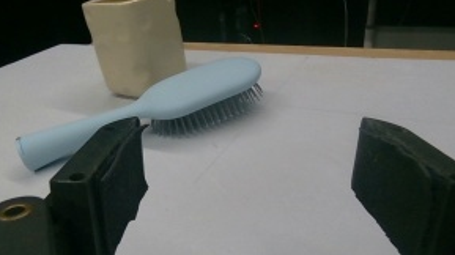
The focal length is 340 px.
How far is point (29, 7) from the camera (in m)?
1.059
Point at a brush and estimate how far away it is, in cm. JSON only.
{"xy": [203, 96], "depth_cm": 28.8}
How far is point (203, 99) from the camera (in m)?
0.288
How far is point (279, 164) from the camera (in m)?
0.253
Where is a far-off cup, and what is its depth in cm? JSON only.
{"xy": [133, 22], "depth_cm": 33.8}
